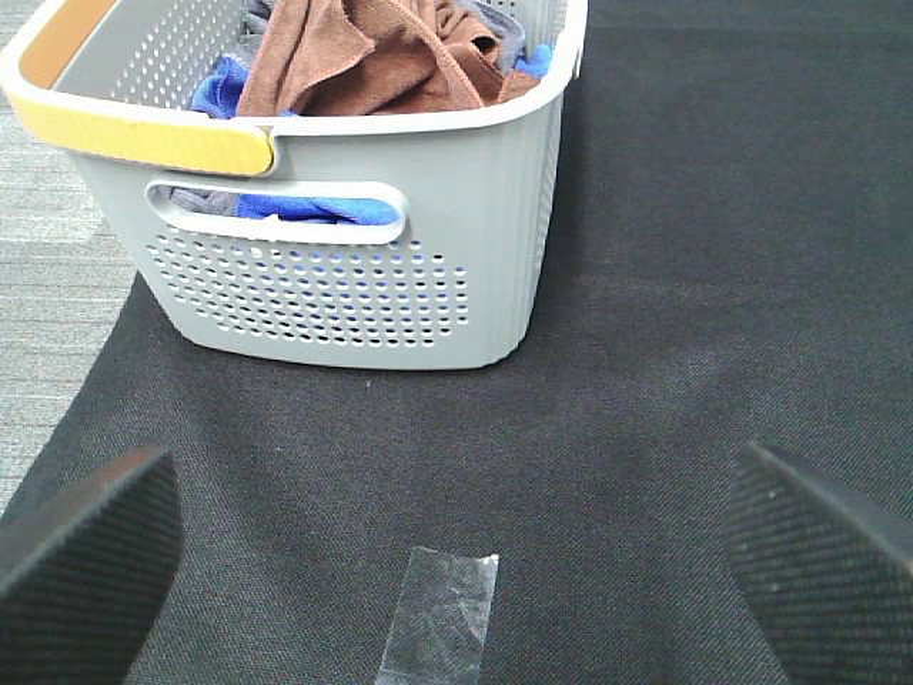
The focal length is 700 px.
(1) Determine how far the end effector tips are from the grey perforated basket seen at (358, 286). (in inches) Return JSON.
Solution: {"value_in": 9.9}
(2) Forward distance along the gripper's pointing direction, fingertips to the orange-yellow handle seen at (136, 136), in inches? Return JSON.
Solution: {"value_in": 8.0}
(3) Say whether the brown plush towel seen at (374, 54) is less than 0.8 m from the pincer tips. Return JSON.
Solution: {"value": true}
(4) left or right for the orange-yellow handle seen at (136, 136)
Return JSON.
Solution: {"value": "left"}
